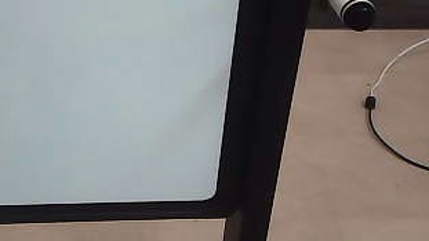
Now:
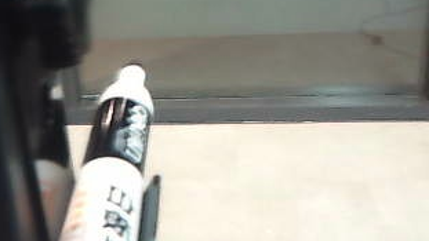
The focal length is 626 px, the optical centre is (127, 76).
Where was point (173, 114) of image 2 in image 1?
hidden
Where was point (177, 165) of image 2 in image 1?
hidden
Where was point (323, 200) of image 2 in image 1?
hidden
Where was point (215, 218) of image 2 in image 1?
hidden
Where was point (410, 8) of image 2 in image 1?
out of view
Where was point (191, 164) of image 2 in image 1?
hidden
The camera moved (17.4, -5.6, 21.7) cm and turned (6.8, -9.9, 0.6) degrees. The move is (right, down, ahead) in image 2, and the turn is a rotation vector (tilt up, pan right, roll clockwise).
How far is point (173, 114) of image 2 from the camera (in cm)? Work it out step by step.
Same point in image 1: hidden, so can't triangulate
Depth ≈ 192.7 cm
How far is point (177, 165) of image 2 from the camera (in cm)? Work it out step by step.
Same point in image 1: hidden, so can't triangulate
Depth ≈ 172.7 cm
